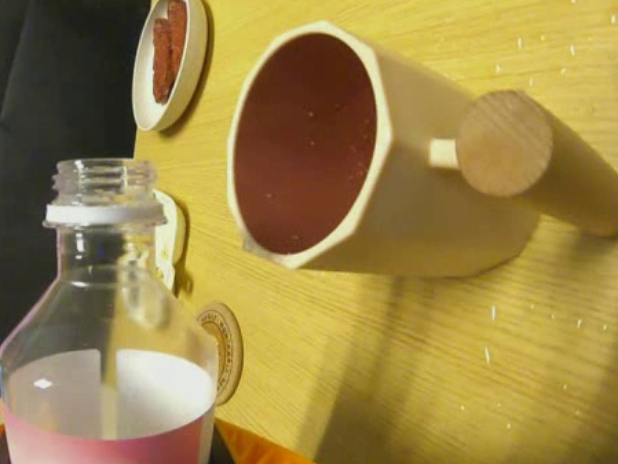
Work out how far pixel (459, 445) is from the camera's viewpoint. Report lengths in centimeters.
18 centimetres.

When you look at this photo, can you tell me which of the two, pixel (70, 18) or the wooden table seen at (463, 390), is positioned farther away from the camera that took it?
Pixel (70, 18).

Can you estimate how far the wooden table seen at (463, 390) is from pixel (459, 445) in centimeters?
3 centimetres.

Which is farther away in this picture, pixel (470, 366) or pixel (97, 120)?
Pixel (97, 120).

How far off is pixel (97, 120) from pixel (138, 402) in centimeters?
75 centimetres.

